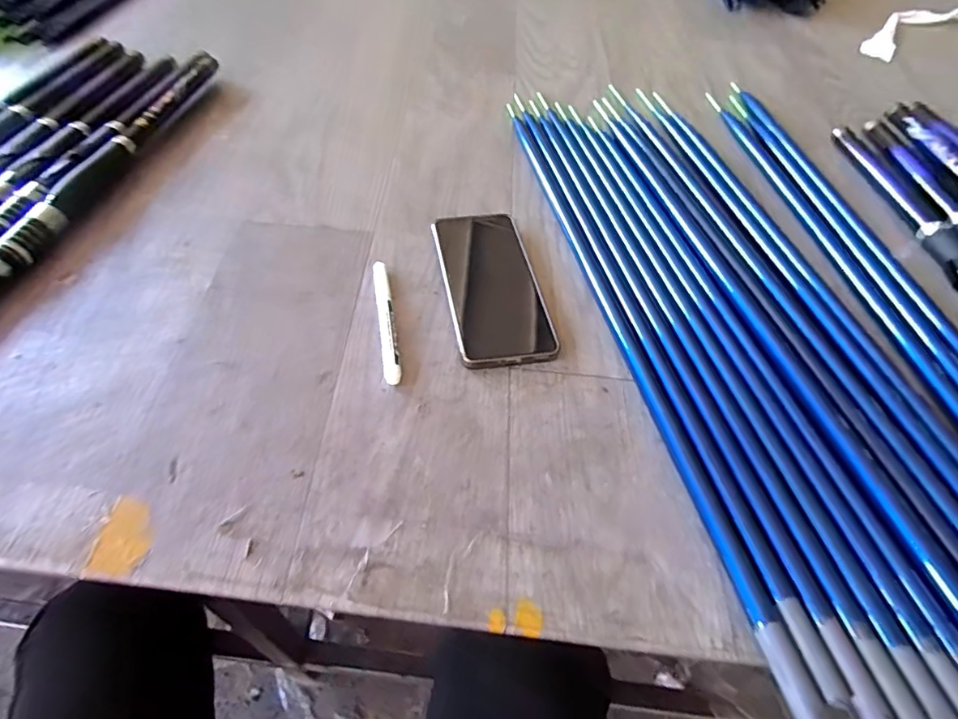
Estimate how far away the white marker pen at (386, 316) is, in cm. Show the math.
Opposite edges: (380, 261), (393, 386)
True span across the line of sight ~ 10.0 cm
Apparent span = sqrt((393 - 380)**2 + (386 - 261)**2) = 126 px
Focal length ~ 530 px
Distance from the camera = focal length * true span / apparent span = 530 * 10.0 / 126 = 42.1 cm
